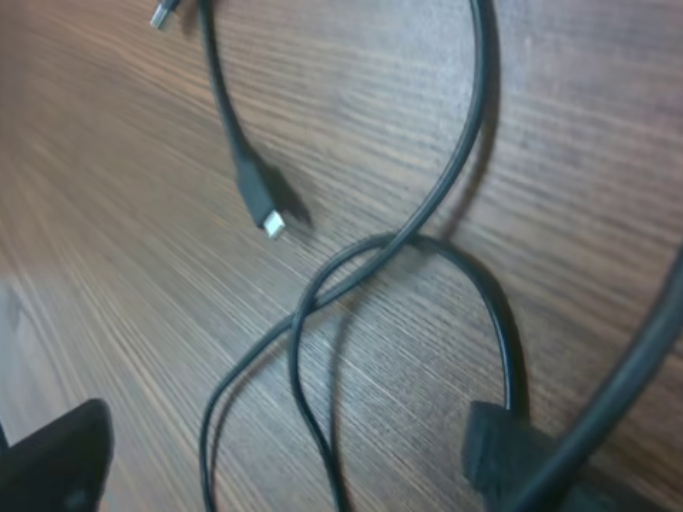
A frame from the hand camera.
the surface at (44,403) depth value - 354 mm
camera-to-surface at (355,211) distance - 140 mm
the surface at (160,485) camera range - 231 mm
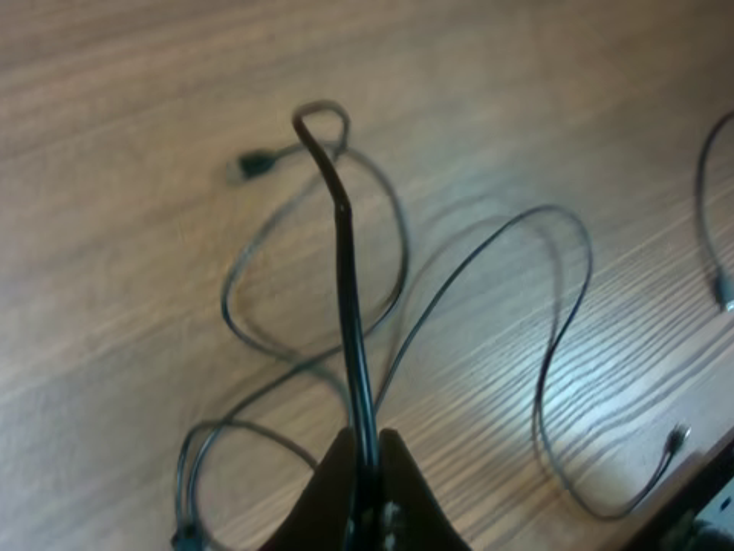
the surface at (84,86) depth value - 271 mm
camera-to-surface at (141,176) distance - 282 mm
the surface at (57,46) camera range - 267 mm
